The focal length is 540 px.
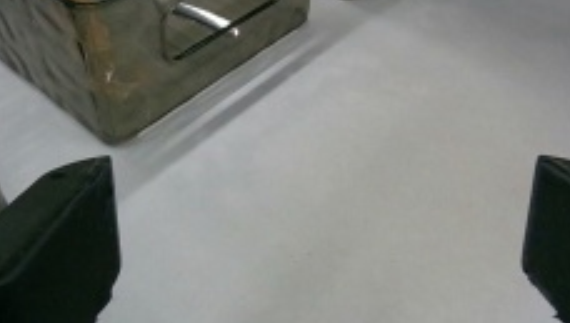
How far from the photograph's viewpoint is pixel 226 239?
22.4 cm

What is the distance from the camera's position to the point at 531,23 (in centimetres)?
34.6

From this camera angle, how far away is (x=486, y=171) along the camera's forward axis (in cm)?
26.0

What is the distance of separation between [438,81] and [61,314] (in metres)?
0.26

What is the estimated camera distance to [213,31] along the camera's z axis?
0.950 feet

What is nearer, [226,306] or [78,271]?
[78,271]

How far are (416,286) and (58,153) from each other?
16.7cm

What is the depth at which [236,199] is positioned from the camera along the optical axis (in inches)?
9.37

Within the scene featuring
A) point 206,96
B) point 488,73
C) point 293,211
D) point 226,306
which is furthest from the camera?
point 488,73

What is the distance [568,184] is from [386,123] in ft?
0.63

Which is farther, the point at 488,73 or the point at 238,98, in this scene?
the point at 488,73

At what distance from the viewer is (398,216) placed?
238 millimetres

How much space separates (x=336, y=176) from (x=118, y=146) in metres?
0.10

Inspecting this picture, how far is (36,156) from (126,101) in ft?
0.16

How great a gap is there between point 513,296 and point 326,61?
15.7cm

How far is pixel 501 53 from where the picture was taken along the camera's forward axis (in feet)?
1.06

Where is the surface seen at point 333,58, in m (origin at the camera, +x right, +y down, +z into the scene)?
(0.028, -0.058, 0.308)

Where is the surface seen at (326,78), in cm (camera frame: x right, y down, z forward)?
(2.2, -4.5, 29.6)

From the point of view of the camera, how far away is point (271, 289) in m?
0.21

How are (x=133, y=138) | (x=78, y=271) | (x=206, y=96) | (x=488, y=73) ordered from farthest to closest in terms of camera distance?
(x=488, y=73) → (x=206, y=96) → (x=133, y=138) → (x=78, y=271)

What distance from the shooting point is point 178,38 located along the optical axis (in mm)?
275

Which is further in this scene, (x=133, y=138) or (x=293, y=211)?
(x=133, y=138)

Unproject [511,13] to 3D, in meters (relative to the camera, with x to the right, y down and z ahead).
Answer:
(0.148, -0.097, 0.353)
